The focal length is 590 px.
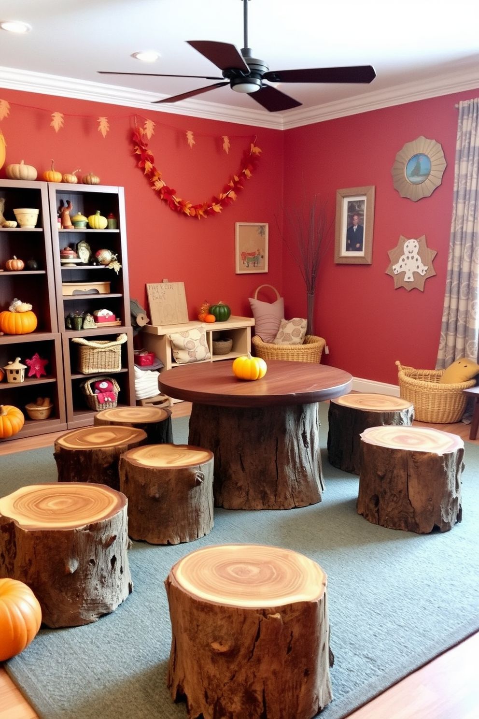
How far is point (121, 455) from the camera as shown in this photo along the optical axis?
2744 millimetres

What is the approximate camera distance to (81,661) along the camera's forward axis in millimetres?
1932

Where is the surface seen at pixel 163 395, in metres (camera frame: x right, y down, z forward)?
(-0.67, 0.32, 5.21)

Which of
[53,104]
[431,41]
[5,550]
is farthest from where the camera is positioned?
[53,104]

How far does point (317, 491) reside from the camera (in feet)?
10.4

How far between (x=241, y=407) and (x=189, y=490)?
45cm

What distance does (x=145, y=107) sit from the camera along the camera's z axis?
5.05m

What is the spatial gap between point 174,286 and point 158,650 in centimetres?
387

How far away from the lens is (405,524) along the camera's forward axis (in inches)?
112

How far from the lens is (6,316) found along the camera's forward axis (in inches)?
169

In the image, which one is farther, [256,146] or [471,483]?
[256,146]

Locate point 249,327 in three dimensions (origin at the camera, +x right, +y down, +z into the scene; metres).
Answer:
(0.09, -0.31, 5.61)

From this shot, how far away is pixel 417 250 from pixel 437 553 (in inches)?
118

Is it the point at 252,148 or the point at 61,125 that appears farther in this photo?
the point at 252,148

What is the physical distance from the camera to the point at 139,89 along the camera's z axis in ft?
16.0

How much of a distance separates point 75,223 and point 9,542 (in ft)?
9.89

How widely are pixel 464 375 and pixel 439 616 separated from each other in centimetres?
263

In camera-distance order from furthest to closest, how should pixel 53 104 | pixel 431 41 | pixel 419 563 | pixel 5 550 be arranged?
1. pixel 53 104
2. pixel 431 41
3. pixel 419 563
4. pixel 5 550

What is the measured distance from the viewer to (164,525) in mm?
2676

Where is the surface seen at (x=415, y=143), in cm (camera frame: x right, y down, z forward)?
(145, -177, 484)

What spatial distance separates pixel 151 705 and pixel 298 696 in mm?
441

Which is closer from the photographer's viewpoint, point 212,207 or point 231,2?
point 231,2

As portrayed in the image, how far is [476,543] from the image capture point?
2719mm
